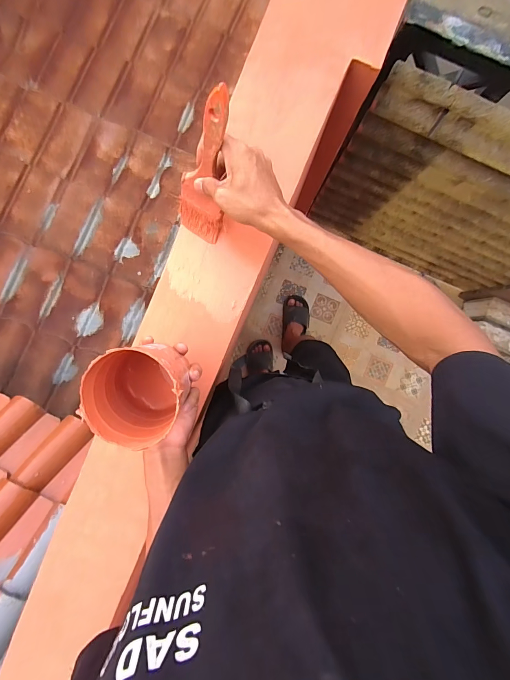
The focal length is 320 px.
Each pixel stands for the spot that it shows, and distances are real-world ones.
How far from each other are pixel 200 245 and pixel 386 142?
0.564 m

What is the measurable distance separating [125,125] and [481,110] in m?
1.772

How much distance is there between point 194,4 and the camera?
1826 millimetres

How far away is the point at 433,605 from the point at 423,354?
22.7 cm

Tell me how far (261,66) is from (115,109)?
1707 mm

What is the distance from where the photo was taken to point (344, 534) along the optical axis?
0.224 metres

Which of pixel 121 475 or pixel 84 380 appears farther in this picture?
pixel 121 475

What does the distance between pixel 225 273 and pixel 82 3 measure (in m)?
2.347

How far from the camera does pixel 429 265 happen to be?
134.8 cm

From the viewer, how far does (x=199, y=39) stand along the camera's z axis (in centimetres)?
183.7

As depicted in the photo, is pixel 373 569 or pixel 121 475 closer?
pixel 373 569

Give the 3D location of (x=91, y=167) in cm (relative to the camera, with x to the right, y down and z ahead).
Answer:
(-85.5, -90.2, 169.4)

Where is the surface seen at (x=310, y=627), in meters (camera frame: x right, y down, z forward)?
(0.030, 0.157, 0.177)

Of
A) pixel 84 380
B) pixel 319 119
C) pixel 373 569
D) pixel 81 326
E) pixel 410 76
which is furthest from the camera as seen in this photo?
pixel 81 326

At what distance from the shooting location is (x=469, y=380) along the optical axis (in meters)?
0.282

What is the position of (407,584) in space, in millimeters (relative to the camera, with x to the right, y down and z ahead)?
(85, 136, 181)

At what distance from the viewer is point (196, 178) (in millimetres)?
407

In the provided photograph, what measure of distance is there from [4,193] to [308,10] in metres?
1.784

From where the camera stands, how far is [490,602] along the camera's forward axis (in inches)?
6.39

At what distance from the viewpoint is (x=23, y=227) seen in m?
1.615

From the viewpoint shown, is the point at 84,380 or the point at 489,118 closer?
the point at 84,380

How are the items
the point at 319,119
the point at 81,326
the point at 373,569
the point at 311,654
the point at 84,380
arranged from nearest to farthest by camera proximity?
the point at 311,654 → the point at 373,569 → the point at 84,380 → the point at 319,119 → the point at 81,326

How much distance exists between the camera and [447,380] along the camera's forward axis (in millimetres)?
291
